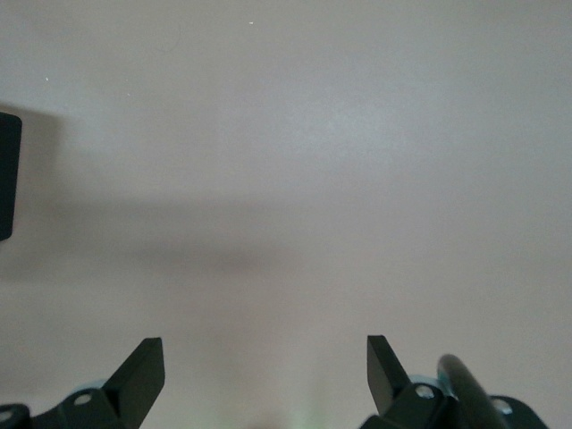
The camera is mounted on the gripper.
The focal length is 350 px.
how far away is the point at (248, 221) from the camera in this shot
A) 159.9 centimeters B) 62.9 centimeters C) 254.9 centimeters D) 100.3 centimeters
B
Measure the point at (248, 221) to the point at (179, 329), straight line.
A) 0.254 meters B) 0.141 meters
A
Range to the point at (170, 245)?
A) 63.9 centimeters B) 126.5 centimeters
A
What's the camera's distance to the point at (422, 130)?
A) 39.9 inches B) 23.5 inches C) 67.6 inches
B
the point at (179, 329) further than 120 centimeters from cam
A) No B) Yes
A
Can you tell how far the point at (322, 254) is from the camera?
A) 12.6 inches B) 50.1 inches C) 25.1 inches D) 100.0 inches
C
